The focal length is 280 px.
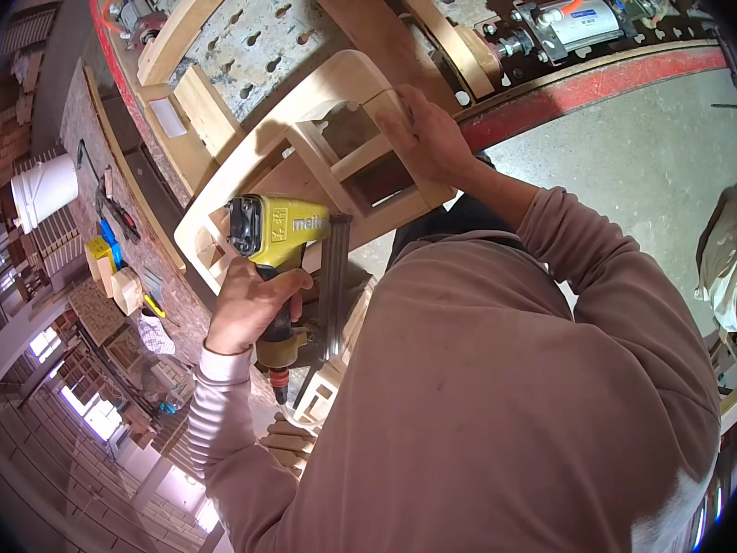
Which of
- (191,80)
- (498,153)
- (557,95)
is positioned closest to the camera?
(557,95)

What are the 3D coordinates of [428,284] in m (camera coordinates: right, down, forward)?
(0.063, 0.009, 0.294)

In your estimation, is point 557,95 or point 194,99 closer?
point 557,95

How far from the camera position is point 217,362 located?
263mm

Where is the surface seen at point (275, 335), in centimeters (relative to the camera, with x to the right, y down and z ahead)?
(-10.6, 6.8, 30.6)

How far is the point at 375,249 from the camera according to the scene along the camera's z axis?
1392 millimetres

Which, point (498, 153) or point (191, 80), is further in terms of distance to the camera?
point (498, 153)

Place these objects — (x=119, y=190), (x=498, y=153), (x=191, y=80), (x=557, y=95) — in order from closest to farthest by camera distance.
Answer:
(x=557, y=95) → (x=191, y=80) → (x=119, y=190) → (x=498, y=153)

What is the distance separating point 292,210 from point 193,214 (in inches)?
13.23

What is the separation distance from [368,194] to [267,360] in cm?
27.8

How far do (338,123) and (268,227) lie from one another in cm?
33.7

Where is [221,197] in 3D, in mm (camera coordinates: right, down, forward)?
(-259, -139, 437)

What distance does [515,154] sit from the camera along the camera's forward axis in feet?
3.167

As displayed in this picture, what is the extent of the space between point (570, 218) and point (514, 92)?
19.0 cm

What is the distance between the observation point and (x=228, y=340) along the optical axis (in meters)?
0.259

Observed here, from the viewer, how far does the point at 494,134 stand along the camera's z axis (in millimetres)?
318

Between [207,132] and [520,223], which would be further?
[207,132]

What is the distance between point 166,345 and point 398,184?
50.60 inches

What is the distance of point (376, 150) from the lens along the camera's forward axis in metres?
0.323

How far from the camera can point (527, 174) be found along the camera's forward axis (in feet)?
3.231

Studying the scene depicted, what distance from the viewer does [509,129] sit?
0.308 m

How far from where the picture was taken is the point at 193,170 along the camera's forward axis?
1.743 feet

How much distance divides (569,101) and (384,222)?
32.6 cm
